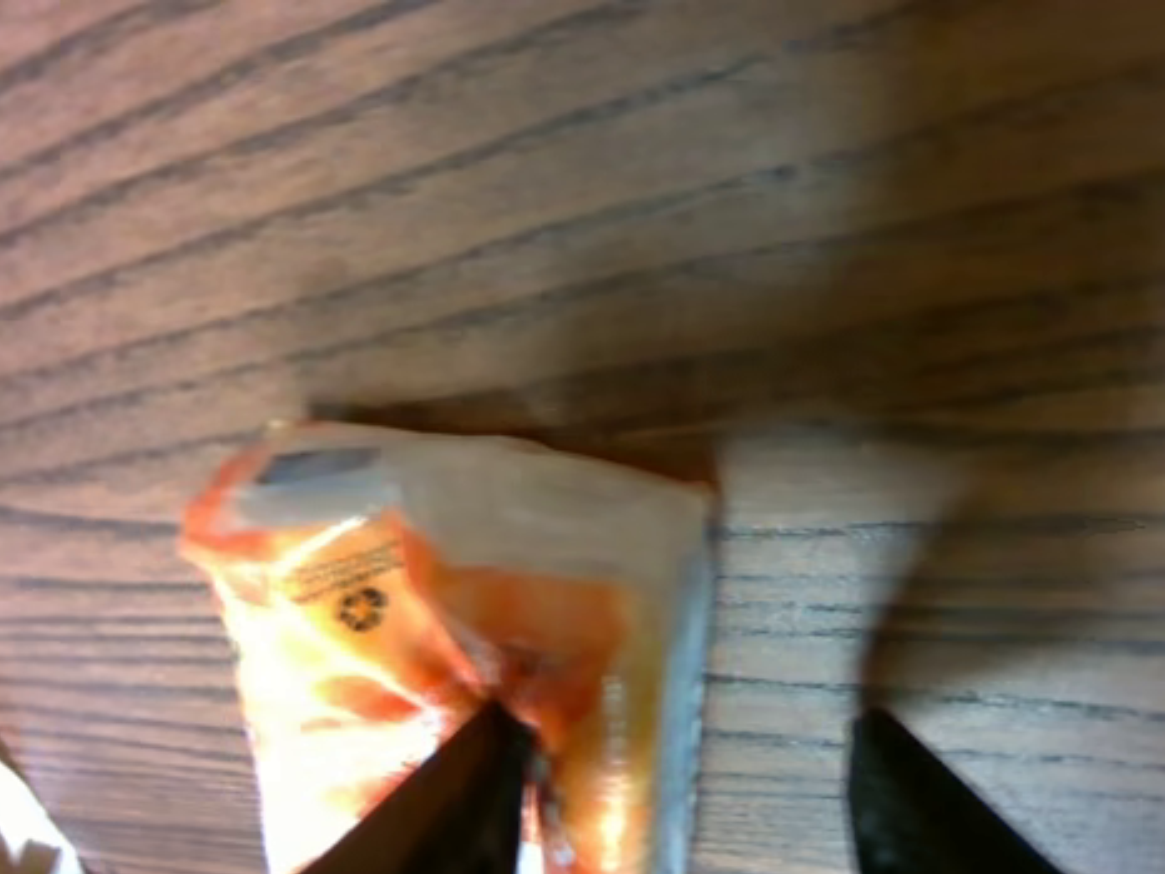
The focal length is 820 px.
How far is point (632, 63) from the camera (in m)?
0.072
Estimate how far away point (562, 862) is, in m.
0.096
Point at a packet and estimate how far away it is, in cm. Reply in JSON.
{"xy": [447, 572], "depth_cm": 8.3}
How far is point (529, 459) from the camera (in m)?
0.090
